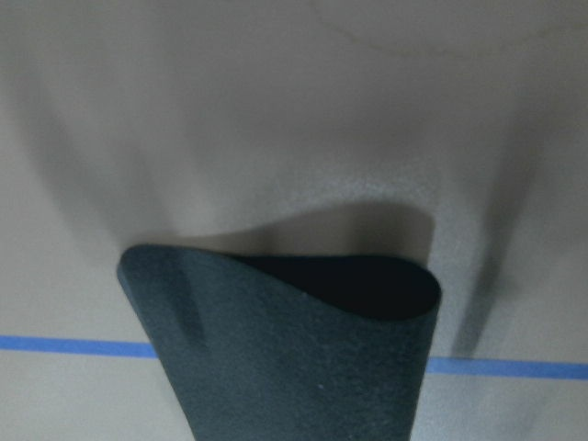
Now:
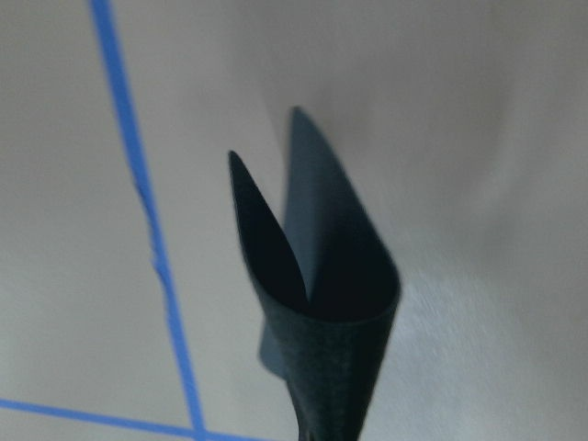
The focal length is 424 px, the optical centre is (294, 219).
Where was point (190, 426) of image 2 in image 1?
out of view
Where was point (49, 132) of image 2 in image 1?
out of view
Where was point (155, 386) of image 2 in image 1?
out of view
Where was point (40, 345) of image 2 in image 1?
out of view
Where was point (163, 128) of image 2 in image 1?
out of view
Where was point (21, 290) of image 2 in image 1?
out of view
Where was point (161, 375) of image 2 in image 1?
out of view
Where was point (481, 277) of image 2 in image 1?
out of view
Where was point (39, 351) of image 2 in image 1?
out of view
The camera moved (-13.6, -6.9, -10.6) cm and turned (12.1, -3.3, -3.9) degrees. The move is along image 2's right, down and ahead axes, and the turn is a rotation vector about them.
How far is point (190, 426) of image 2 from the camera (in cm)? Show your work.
Same point in image 1: out of view, so can't triangulate
Depth ≈ 29.3 cm
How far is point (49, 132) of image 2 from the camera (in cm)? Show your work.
Same point in image 1: out of view, so can't triangulate
Depth ≈ 20.6 cm
